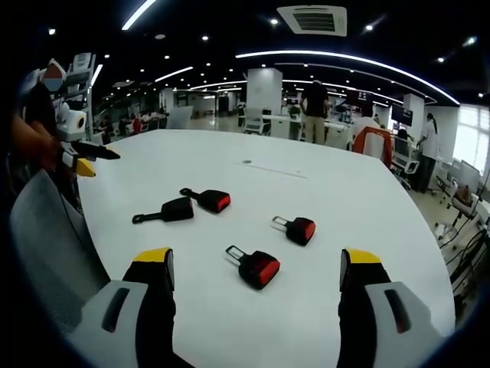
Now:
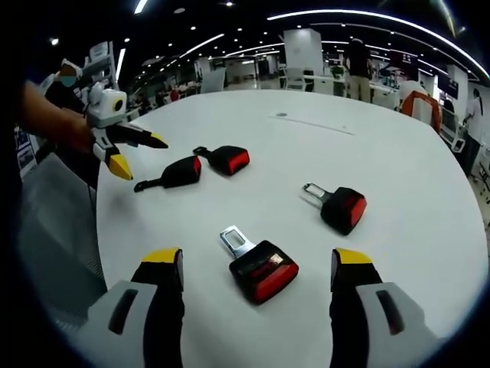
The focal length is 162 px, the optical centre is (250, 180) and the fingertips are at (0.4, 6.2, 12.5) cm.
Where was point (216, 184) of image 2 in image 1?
[207, 219]
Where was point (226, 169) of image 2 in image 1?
[214, 208]
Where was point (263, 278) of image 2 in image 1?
[261, 270]
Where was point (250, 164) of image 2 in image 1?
[231, 204]
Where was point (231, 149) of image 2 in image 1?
[216, 193]
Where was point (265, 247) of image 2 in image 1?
[258, 253]
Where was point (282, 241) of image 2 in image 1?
[265, 252]
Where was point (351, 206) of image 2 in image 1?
[305, 228]
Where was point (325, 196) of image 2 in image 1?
[288, 224]
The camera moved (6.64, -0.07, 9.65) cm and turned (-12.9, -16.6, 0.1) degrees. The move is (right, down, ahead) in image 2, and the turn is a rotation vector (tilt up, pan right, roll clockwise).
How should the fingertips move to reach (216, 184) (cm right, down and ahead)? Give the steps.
Same point in image 1: (207, 219)
Lens distortion: small
With the camera's turn undone = (207, 219) rotated by (12.9, 16.6, -0.1) degrees = (256, 181)
Shift in x = 256 - 216 = 40 px
Pixels from centre = 256 - 250 = 6 px
Depth = (focal length * move right - pixels from centre * move ahead) / shift = (162 * 6.64 - 6 * 9.65) / 40 = (1075.68 - 57.9) / 40 = 1017.78 / 40 = 25.4 cm
Right of the camera = (x - centre x) * depth / focal length = (216 - 250) * 25.4 / 162 = -5.3 cm
Down from the camera = (y - centre y) * depth / focal length = (184 - 180) * 25.4 / 162 = 0.6 cm
From the fingertips = (right, down, depth) - fingertips = (-5.3, 0.6, 25.4) - (0.4, 6.2, 12.5) = (-5.7, -5.6, 12.9) cm
Between the fingers? no
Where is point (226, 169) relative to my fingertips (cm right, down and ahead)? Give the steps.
Same point in image 1: (214, 208)
Lens distortion: small
With the camera's turn undone = (214, 208) rotated by (12.9, 16.6, -0.1) degrees = (262, 171)
Shift in x = 262 - 226 = 36 px
Pixels from centre = 262 - 250 = 12 px
Depth = (focal length * move right - pixels from centre * move ahead) / shift = (162 * 6.64 - 12 * 9.65) / 36 = (1075.68 - 115.8) / 36 = 959.88 / 36 = 26.7 cm
Right of the camera = (x - centre x) * depth / focal length = (226 - 250) * 26.7 / 162 = -4.0 cm
Down from the camera = (y - centre y) * depth / focal length = (169 - 180) * 26.7 / 162 = -1.8 cm
From the fingertips = (right, down, depth) - fingertips = (-4.0, -1.8, 26.7) - (0.4, 6.2, 12.5) = (-4.4, -8.0, 14.2) cm
Between the fingers? no
